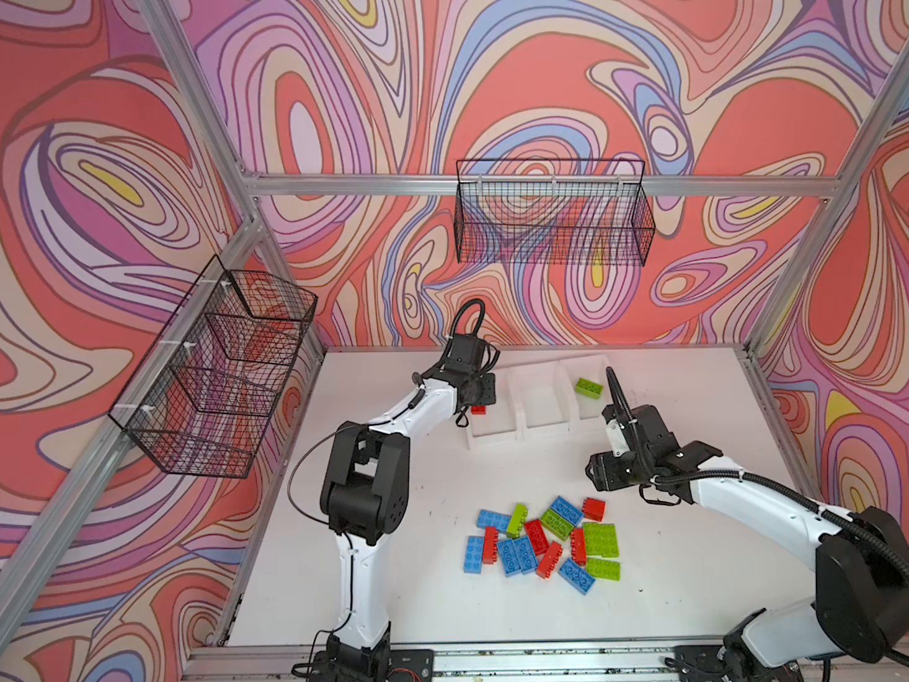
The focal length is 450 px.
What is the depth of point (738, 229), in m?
1.03
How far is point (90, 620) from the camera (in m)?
0.59
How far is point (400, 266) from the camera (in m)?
1.09
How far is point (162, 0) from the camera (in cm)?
69.9
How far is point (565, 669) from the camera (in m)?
0.76
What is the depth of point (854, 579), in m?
0.43
